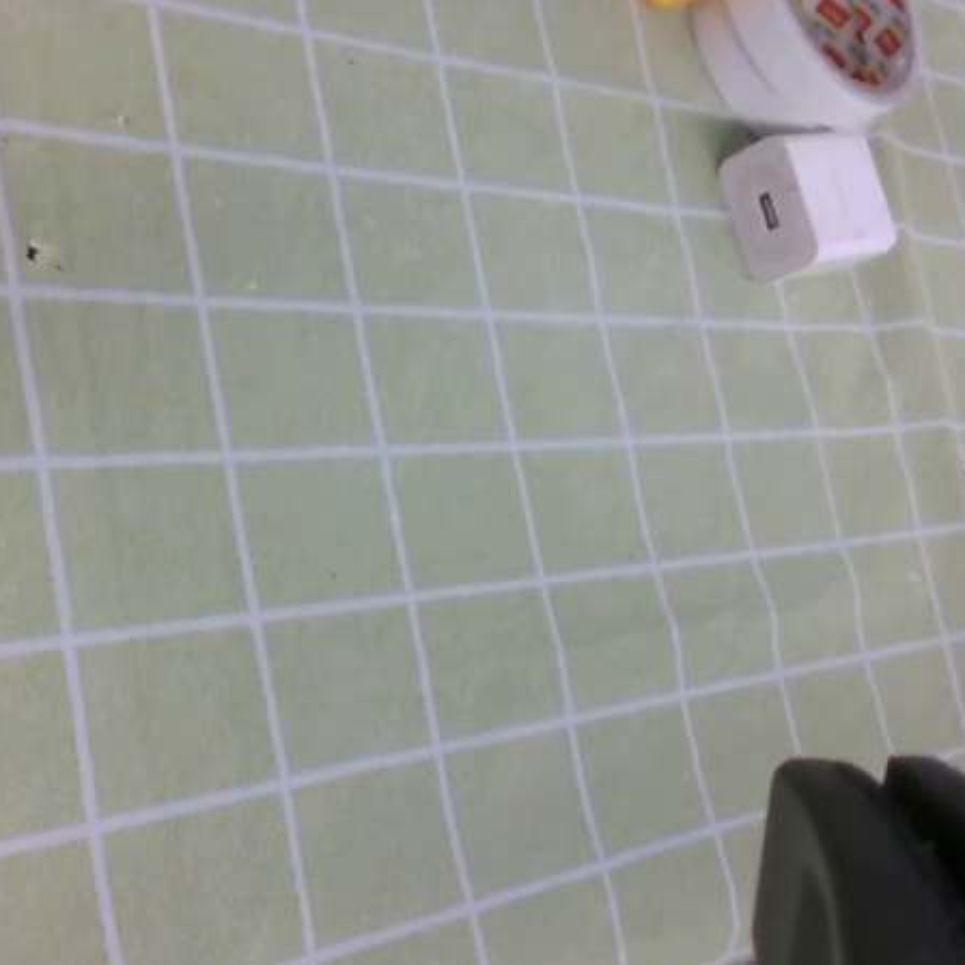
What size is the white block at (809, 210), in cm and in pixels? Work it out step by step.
Actual span: about 4.6 cm
Edge pixels: (787, 136), (827, 268)
Apparent span = sqrt((827 - 787)^2 + (268 - 136)^2) = 138 px
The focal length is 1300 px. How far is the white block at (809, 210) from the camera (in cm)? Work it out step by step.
Distance from the camera = focal length * actual span / apparent span = 1300 * 4.6 / 138 = 43.3 cm
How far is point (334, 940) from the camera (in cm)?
30.1
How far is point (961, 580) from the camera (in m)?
0.490
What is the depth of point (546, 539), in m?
0.370
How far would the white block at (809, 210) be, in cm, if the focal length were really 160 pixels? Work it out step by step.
Distance from the camera = focal length * actual span / apparent span = 160 * 4.6 / 138 = 5.3 cm
